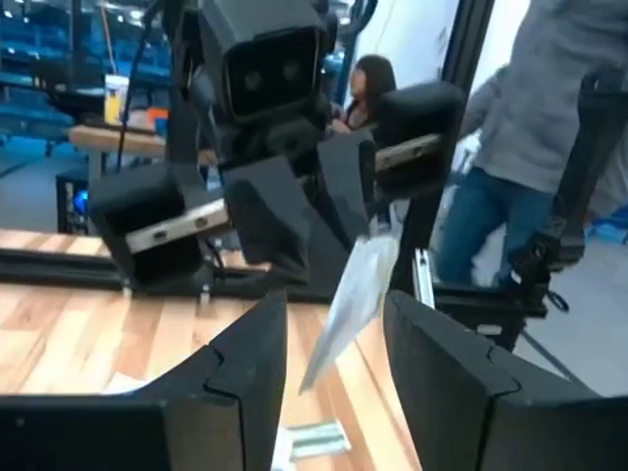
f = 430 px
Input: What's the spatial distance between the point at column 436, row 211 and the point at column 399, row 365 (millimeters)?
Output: Approximately 571 millimeters.
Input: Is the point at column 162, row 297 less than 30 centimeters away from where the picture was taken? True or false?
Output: False
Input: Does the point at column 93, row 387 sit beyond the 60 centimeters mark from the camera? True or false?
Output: False
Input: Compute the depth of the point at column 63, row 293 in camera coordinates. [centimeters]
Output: Around 56.2 centimeters.
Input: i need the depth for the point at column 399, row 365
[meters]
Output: Looks like 0.094 meters.
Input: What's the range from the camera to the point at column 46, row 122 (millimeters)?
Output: Around 3940 millimeters.
